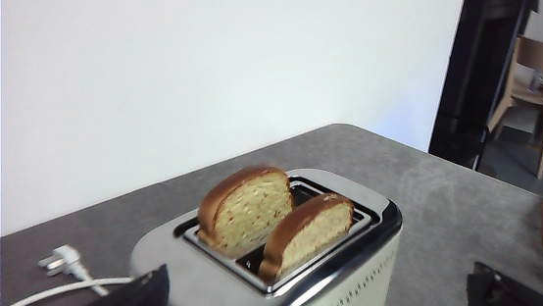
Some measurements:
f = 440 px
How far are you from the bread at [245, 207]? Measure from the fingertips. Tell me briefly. Roughly 27.9 centimetres.
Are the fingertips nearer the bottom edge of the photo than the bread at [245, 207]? Yes.
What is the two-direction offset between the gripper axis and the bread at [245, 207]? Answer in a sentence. Shift 6.8 centimetres to the left and 8.5 centimetres down.
